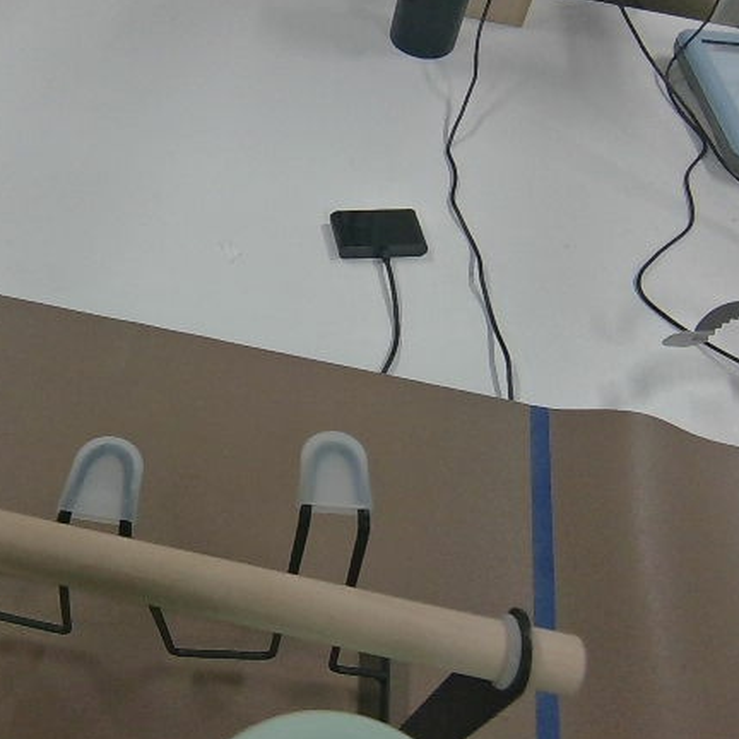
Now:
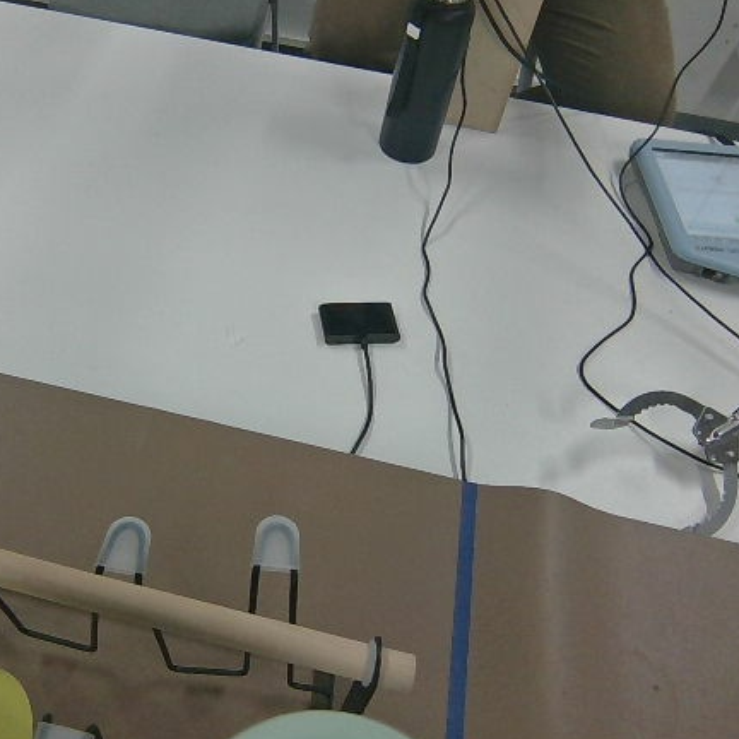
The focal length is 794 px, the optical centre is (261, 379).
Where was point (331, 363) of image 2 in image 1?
[347, 278]
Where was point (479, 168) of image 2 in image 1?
[506, 64]
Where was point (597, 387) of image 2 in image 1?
[659, 303]
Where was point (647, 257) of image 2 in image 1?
[703, 159]
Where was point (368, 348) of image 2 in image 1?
[391, 261]
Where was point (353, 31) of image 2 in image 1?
out of view
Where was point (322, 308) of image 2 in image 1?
[334, 217]
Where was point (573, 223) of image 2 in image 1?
[616, 122]
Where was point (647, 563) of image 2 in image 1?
out of view
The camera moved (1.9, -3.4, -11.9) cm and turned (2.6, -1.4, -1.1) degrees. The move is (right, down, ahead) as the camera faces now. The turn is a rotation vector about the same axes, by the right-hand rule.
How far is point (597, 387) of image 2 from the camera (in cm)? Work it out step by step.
Same point in image 1: (659, 303)
Lens distortion: small
Without the rotation = (659, 303) rotated by (-2.6, 1.4, 1.1) degrees = (683, 346)
Parallax in x = 683 - 597 = 86 px
Pixels from centre = 683 - 261 = 422 px
Depth = (focal length * move right - pixels from centre * move ahead) / parallax = (794 * 1.9 - 422 * (-11.9)) / 86 = (1508.6 - (-5021.8)) / 86 = 6530.4 / 86 = 75.9 cm
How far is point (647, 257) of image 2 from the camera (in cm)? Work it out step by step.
Same point in image 1: (703, 159)
Lens distortion: small
Without the rotation = (703, 159) rotated by (-2.6, 1.4, 1.1) degrees = (727, 203)
Parallax in x = 727 - 647 = 80 px
Pixels from centre = 727 - 261 = 466 px
Depth = (focal length * move right - pixels from centre * move ahead) / parallax = (794 * 1.9 - 466 * (-11.9)) / 80 = (1508.6 - (-5545.4)) / 80 = 7054 / 80 = 88.2 cm
